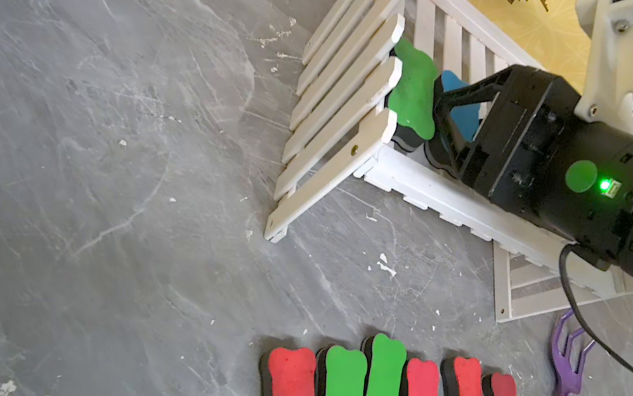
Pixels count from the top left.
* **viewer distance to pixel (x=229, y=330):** 0.323 meters
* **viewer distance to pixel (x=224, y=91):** 0.401 meters
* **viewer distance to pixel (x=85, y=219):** 0.309 meters
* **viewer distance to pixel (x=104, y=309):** 0.293 meters
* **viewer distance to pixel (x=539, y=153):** 0.216 meters
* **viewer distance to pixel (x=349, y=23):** 0.358 meters
